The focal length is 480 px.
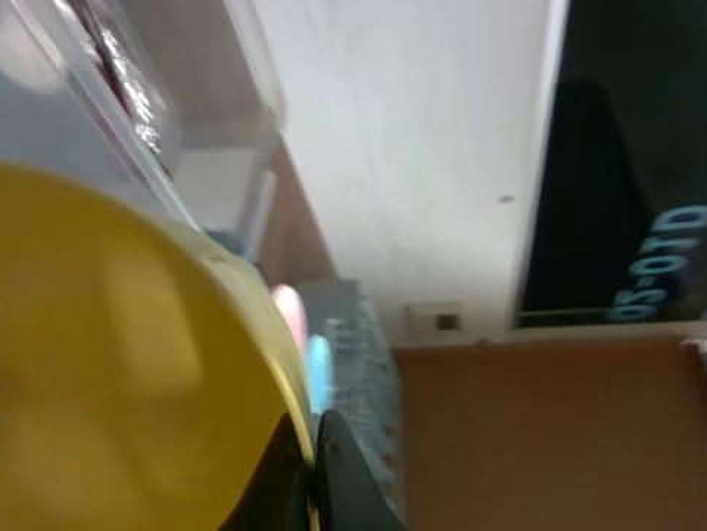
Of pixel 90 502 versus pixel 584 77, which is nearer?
pixel 90 502

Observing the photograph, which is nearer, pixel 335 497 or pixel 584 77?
pixel 335 497

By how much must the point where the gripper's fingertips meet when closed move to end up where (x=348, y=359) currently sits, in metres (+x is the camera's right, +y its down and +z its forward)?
(0.000, 0.091, 0.548)

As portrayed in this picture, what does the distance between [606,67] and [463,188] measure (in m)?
0.258

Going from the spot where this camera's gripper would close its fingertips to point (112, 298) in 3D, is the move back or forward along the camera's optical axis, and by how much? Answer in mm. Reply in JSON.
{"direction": "forward", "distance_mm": 23}

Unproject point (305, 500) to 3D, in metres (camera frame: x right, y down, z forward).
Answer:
(-0.007, 0.034, 0.069)

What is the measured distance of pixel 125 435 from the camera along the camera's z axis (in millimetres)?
127

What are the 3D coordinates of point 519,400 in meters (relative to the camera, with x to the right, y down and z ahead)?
(0.395, 0.324, 1.180)

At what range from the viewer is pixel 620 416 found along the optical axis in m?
1.126

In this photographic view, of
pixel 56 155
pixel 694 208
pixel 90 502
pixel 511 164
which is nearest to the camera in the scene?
pixel 90 502

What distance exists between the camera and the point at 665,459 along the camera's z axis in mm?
1062

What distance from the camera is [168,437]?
126mm

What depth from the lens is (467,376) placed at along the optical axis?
1.232 m

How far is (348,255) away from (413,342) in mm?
430

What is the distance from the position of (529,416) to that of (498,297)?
0.301 m

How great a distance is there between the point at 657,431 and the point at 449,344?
0.483 metres

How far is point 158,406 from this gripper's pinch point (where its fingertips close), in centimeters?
5.3

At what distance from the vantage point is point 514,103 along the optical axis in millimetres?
672

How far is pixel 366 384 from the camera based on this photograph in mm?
718

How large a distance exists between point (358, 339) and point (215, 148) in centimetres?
36.9

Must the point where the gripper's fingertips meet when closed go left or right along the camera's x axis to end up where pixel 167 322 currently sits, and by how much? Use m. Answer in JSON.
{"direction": "left", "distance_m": 0.039}

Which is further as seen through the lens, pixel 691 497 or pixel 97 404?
pixel 691 497

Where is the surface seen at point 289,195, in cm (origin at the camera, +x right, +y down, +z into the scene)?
(-9.9, -10.7, 73.0)

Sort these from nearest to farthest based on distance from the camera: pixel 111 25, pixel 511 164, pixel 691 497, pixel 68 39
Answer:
pixel 68 39 → pixel 111 25 → pixel 511 164 → pixel 691 497

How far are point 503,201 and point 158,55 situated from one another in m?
0.629

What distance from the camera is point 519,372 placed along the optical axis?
1219 mm

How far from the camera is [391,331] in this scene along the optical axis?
125.3cm
